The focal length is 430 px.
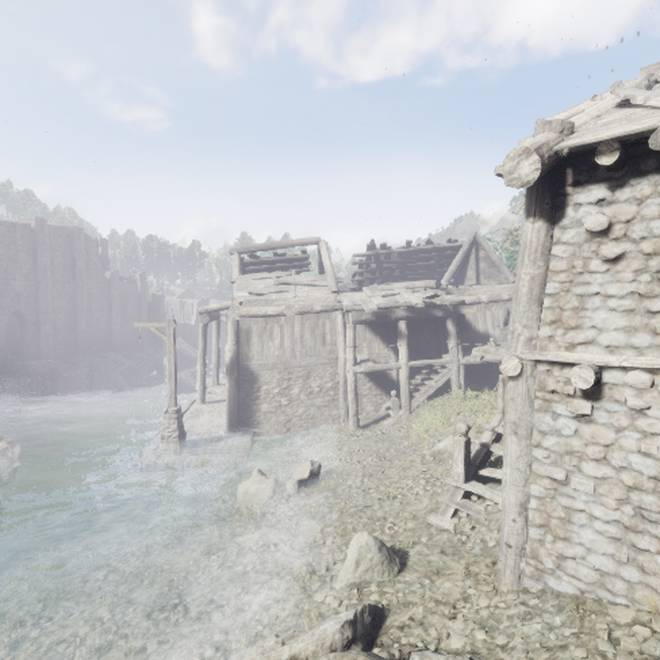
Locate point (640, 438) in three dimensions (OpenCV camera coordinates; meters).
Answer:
(3.96, 1.39, 5.20)

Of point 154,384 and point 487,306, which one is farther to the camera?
point 154,384

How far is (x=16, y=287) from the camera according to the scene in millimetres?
38007

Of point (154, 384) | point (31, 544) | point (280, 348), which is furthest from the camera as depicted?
point (154, 384)

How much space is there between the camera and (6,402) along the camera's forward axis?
30.0m

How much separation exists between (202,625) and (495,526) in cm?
558

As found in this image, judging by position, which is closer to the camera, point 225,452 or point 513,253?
point 225,452

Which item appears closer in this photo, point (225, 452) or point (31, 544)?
point (31, 544)

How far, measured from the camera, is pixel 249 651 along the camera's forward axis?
21.9 feet

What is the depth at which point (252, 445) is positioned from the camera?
1935 centimetres

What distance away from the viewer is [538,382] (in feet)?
20.2

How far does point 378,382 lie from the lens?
68.0ft

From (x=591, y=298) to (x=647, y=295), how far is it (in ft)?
2.13

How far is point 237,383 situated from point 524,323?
51.2 ft

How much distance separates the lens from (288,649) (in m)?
6.29

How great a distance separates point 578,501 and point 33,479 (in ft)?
62.0

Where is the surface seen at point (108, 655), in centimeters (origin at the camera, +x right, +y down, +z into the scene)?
(-363, 541, 764)

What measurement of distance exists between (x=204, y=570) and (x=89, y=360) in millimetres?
40183

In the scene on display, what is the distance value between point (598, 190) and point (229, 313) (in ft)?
54.4

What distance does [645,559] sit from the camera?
514 cm

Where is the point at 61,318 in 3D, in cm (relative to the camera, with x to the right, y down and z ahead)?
(-2472, -109, 4262)

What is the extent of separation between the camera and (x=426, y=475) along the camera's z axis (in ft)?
38.9

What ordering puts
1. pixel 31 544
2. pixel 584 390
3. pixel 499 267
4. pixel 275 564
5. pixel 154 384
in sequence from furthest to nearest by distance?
pixel 154 384 → pixel 499 267 → pixel 31 544 → pixel 275 564 → pixel 584 390
